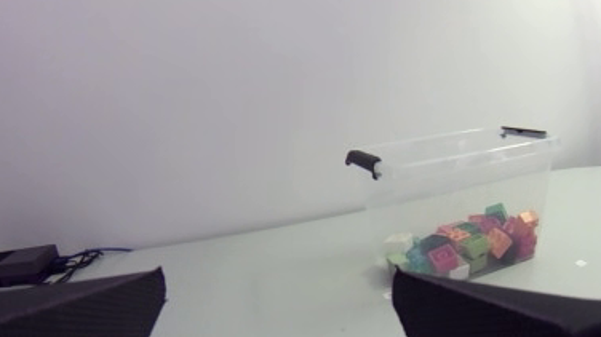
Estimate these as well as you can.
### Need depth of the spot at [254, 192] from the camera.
80.3 centimeters

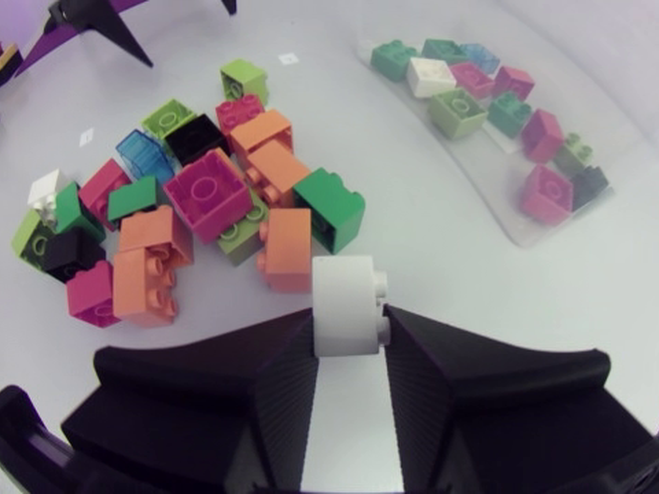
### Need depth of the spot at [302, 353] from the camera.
8.0 centimeters

